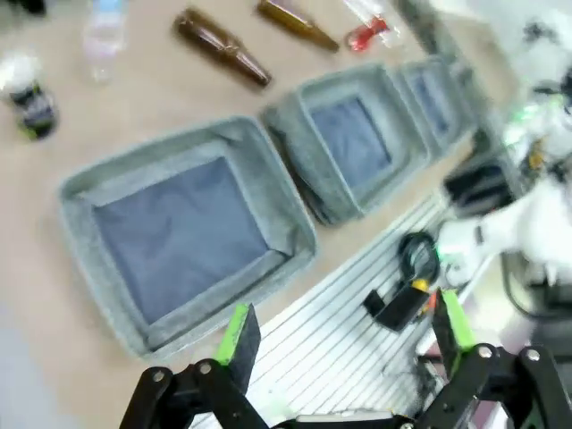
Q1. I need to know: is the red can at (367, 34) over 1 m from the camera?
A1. No

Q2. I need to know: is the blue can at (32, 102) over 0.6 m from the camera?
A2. No

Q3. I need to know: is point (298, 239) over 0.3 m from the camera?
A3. Yes

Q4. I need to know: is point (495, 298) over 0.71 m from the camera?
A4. Yes

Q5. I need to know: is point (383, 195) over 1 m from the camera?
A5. No

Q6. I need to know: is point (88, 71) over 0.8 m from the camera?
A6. No

